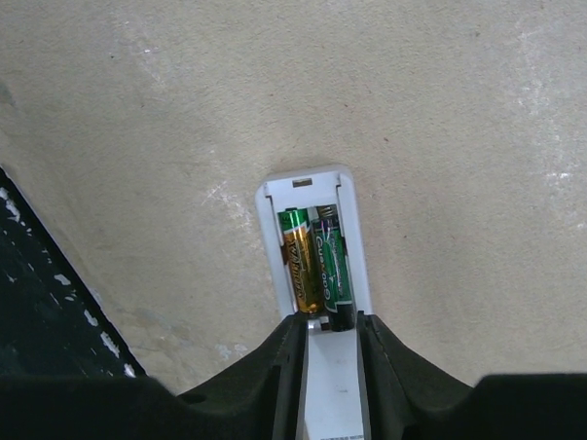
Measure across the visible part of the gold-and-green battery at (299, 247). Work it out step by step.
Physical size ≈ 3.8 cm
Opposite edges: (292, 210), (312, 313)
Apparent size = sqrt((312 - 292)^2 + (313 - 210)^2) = 105 px
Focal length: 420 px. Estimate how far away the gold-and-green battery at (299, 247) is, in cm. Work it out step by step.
Depth = focal length * physical size / apparent size = 420 * 3.8 / 105 = 15.2 cm
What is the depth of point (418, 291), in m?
0.183
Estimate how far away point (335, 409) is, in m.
0.177
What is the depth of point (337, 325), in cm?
16.2
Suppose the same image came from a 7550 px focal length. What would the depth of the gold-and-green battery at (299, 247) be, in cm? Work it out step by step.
Depth = focal length * physical size / apparent size = 7550 * 3.8 / 105 = 273.2 cm
